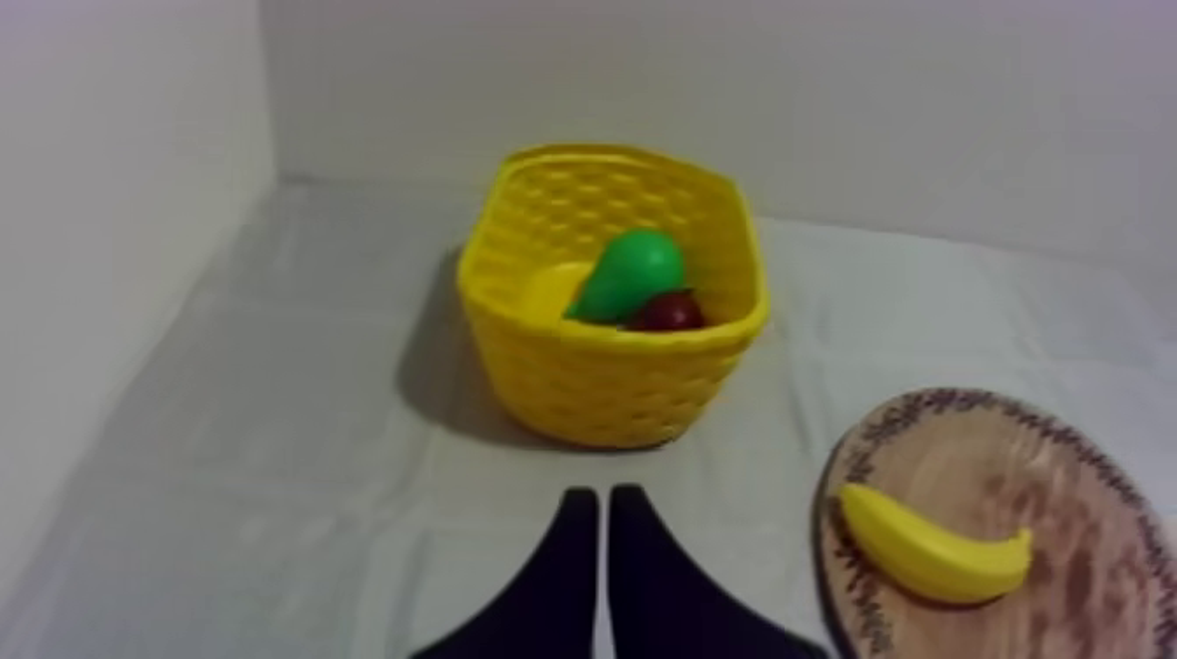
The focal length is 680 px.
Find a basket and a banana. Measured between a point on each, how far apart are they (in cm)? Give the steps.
Basket: pixel (606, 388), depth ≈ 38.1 cm
Banana: pixel (953, 568), depth ≈ 33.0 cm
Offset across the image ≈ 22.4 cm
Depth offset = 38.1 - 33.0 = 5.1 cm
Straight-line distance = √(offset across the image² + depth offset²) = √(22.4² + 5.1²) = 23.0 cm
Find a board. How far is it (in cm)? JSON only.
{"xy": [990, 467], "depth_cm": 42.3}
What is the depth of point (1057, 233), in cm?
66.5
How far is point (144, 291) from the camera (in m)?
0.466
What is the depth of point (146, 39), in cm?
41.4
